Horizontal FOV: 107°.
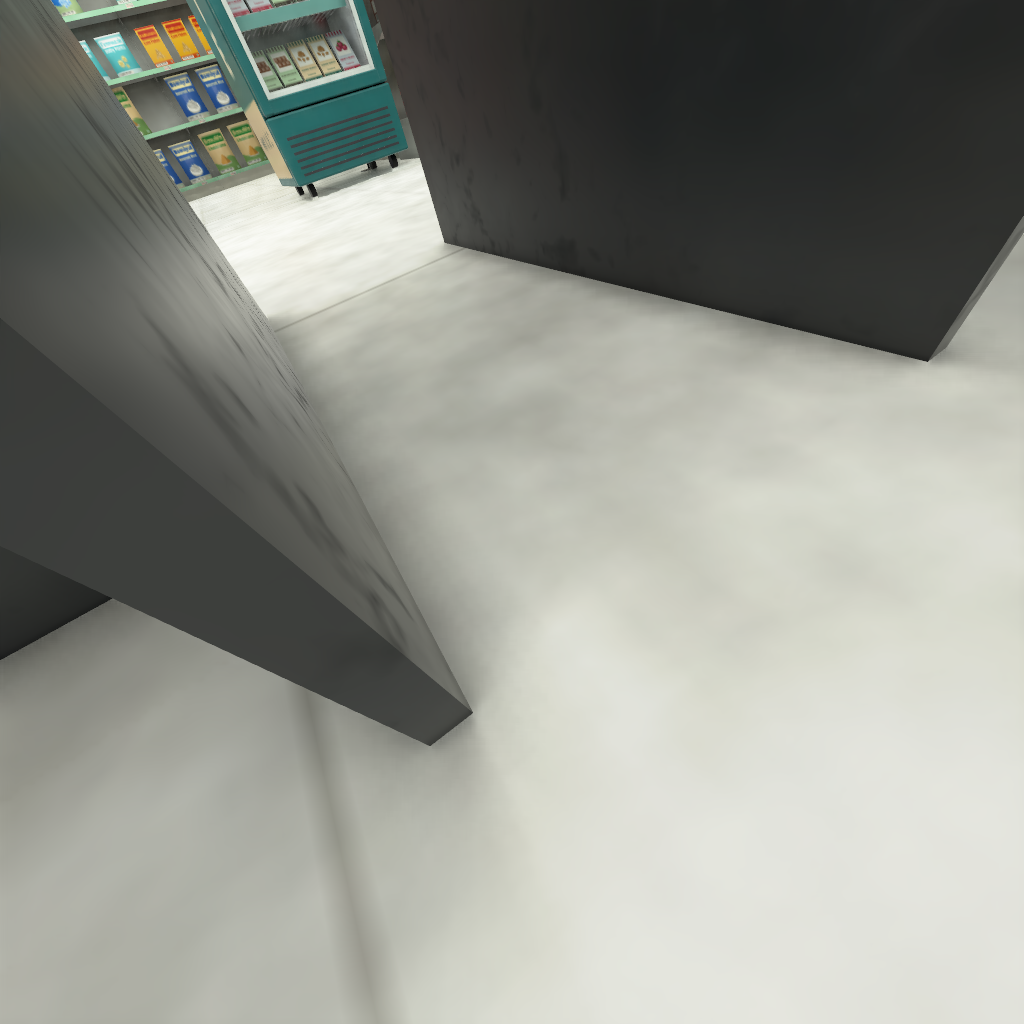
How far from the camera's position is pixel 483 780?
135 mm

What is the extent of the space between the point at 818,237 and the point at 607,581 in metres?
0.26

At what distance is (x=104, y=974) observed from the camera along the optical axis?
0.403ft

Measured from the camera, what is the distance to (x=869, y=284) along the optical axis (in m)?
0.23

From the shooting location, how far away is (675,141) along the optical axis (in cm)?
27.0

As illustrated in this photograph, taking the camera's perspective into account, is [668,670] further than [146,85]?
No

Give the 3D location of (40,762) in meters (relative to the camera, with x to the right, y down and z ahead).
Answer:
(-0.223, 0.118, 0.177)

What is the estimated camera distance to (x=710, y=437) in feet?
0.72

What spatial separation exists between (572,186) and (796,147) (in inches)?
8.24

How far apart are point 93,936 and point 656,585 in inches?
9.54

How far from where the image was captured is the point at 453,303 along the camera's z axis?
45.2 cm

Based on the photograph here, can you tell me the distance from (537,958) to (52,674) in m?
0.29

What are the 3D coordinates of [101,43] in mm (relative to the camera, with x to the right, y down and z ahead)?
(-4549, -5192, 4147)

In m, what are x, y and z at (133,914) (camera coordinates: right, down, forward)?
(-0.133, 0.141, 0.131)

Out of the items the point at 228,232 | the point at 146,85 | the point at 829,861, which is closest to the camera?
the point at 829,861

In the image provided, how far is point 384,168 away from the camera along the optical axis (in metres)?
1.90

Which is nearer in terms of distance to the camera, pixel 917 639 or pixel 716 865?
pixel 716 865

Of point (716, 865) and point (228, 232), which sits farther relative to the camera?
point (228, 232)

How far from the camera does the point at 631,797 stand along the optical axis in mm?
123

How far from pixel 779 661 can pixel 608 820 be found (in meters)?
0.08

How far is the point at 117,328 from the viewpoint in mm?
58

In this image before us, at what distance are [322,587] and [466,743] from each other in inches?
4.09

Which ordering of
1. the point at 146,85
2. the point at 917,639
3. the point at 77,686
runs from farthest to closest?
the point at 146,85
the point at 77,686
the point at 917,639
